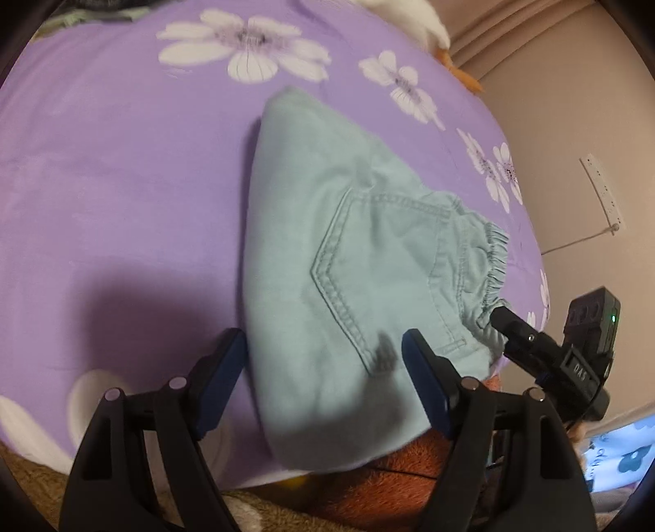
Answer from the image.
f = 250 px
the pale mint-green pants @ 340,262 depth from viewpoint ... 0.126m
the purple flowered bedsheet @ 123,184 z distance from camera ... 0.096m
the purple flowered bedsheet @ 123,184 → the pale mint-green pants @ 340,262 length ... 0.128m
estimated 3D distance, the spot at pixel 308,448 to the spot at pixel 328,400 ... 0.027m
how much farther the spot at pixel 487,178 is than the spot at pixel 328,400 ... 0.370m
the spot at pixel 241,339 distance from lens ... 0.104m
